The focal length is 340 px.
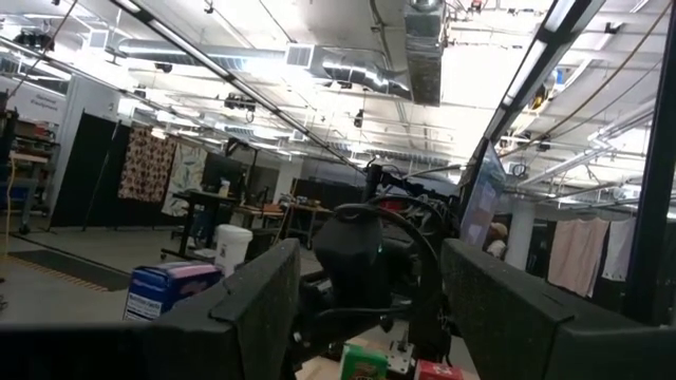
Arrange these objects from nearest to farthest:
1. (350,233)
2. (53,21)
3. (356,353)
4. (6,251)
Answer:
1. (350,233)
2. (356,353)
3. (6,251)
4. (53,21)

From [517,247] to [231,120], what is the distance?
15.938 ft

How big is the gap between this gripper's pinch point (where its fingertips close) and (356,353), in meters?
0.51

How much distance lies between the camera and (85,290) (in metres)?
2.92

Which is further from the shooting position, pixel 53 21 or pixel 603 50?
pixel 53 21

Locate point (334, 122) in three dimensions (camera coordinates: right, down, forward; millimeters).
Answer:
(-105, -1113, 5422)

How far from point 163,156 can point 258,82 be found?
2.13 metres

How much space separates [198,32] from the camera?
3910mm

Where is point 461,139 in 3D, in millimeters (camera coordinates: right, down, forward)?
(1820, -811, 5179)

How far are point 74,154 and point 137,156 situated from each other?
802 mm

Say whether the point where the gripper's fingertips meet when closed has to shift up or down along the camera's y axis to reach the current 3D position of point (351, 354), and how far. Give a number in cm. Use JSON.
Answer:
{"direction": "down", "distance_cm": 24.4}

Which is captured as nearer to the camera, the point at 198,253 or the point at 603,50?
the point at 603,50

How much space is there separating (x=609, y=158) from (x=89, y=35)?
6.79m

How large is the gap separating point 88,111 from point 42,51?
32.89 inches

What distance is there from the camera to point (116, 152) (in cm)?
499.3

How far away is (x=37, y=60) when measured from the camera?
173.46 inches

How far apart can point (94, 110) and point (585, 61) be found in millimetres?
6025

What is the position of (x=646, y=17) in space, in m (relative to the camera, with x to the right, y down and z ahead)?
(2.264, -1.302, 2.513)

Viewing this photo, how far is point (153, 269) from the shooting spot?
0.33m

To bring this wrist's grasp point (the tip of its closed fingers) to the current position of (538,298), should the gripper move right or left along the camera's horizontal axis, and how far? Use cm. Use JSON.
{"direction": "right", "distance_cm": 2.9}

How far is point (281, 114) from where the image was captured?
16.944 feet

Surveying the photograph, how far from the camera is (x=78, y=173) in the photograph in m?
4.63

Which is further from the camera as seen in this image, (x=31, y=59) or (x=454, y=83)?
(x=31, y=59)

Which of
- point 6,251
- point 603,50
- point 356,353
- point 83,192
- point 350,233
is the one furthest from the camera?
point 83,192

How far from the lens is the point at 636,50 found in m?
2.82

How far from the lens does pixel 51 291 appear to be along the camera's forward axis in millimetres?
2766

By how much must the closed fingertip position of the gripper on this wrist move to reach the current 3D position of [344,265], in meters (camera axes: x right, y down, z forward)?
(-0.007, 0.045, 0.195)
